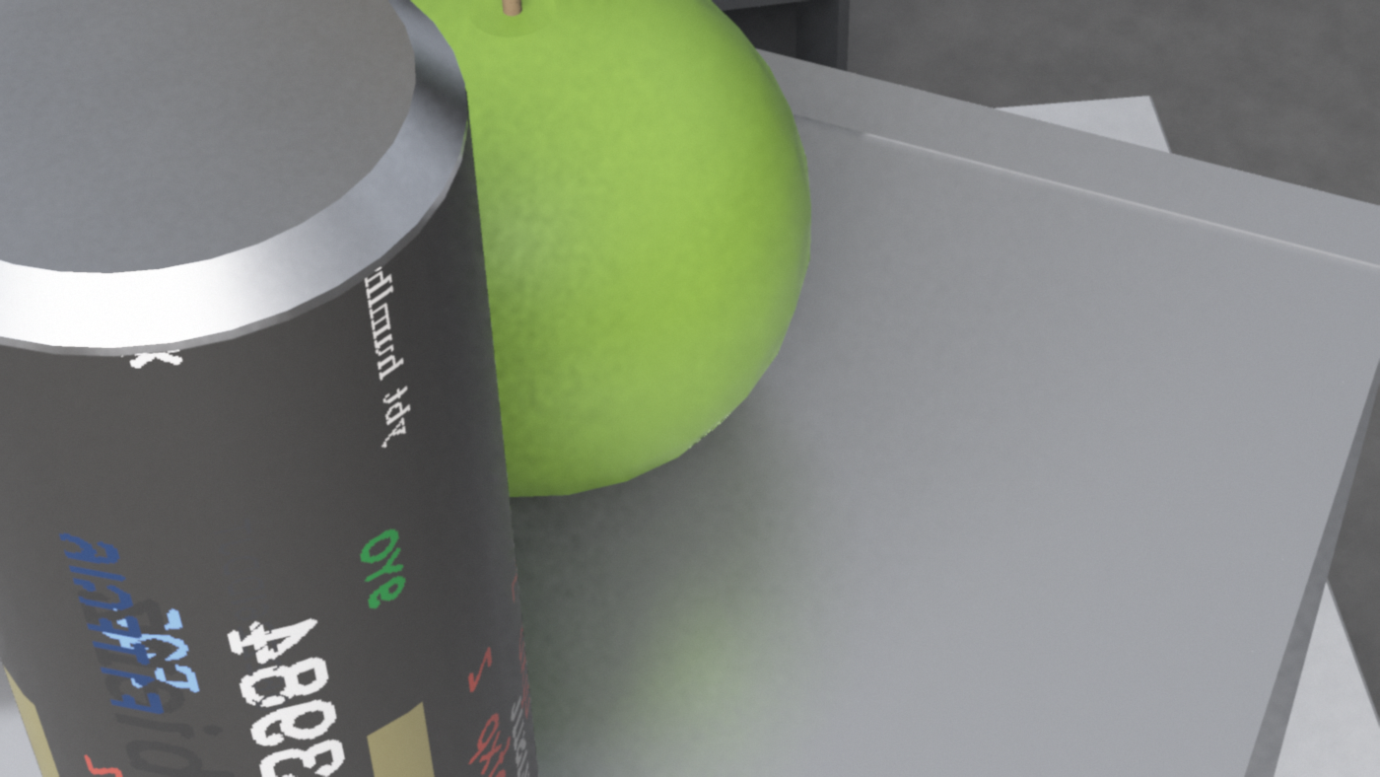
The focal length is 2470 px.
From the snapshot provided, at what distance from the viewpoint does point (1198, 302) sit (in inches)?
14.91

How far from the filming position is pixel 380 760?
23.9 centimetres

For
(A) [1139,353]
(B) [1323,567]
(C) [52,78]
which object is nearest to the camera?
(C) [52,78]

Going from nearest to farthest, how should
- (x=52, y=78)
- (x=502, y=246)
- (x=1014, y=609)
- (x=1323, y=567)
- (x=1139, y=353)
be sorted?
(x=52, y=78)
(x=502, y=246)
(x=1014, y=609)
(x=1139, y=353)
(x=1323, y=567)

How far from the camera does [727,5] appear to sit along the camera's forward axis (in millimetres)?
2265

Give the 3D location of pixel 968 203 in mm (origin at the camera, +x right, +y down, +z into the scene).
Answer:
(45, -30, 395)

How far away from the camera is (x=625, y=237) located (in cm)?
30.6

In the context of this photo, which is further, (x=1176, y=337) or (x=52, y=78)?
(x=1176, y=337)

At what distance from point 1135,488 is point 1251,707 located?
40 millimetres

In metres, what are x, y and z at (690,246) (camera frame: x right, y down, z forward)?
(0.000, -0.018, 0.310)

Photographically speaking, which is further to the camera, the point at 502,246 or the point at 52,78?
the point at 502,246

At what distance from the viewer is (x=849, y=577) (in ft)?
1.123

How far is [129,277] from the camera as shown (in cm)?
19.2

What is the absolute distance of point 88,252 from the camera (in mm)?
194

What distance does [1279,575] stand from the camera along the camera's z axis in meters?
0.341

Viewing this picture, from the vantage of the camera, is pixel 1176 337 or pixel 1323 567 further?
pixel 1323 567

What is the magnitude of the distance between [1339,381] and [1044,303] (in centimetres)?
4.5

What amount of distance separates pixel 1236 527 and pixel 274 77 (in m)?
0.184

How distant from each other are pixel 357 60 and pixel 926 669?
0.494 feet

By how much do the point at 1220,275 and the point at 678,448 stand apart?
0.330ft

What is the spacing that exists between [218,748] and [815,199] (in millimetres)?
189

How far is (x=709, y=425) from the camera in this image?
1.090 ft

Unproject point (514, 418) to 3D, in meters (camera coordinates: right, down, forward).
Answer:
(-0.022, 0.004, 0.314)
